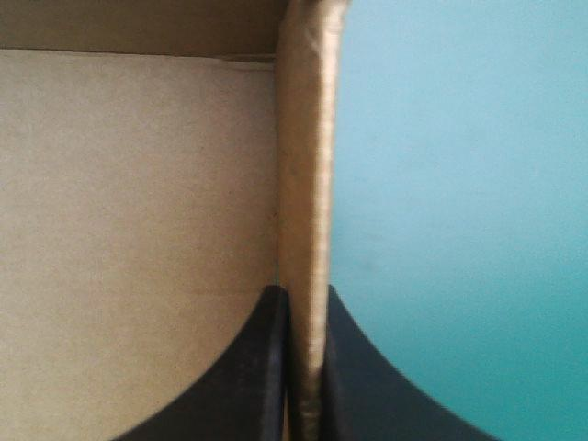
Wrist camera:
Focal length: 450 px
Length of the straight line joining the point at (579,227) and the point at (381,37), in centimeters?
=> Around 12.7 cm.
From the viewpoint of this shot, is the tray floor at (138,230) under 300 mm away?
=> Yes.
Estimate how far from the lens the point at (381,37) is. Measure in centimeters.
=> Looks like 19.1 cm.
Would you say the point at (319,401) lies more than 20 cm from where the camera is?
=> No.
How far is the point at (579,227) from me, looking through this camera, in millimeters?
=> Depth: 213 mm.
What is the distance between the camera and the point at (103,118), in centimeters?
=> Approximately 17.3 cm.
